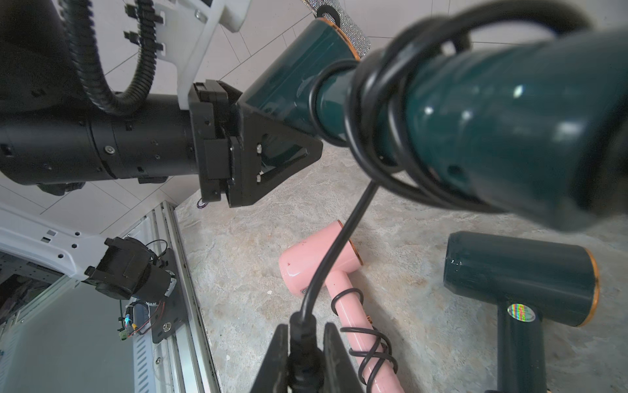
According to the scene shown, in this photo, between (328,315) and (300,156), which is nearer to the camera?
(300,156)

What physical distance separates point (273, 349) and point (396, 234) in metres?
0.34

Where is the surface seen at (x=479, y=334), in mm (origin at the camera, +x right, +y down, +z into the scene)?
(207, 138, 259)

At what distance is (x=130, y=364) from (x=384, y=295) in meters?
0.47

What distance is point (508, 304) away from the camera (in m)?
0.23

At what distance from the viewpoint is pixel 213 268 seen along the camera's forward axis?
47.2cm

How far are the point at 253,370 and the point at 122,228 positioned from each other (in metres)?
0.63

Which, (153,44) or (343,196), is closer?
(153,44)

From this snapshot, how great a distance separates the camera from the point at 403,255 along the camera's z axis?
1.117 feet

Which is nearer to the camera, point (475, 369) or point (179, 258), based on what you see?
point (475, 369)

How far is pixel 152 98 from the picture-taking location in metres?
0.14

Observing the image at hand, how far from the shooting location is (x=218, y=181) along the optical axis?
0.523ft

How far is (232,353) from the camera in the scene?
1.165ft

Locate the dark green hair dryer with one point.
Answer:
(509, 118)

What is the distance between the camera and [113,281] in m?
0.37

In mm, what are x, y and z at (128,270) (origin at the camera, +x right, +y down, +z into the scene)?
(-311, 101, 390)

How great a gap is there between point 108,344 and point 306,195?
1.656ft

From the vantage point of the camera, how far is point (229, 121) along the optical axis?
0.488 feet
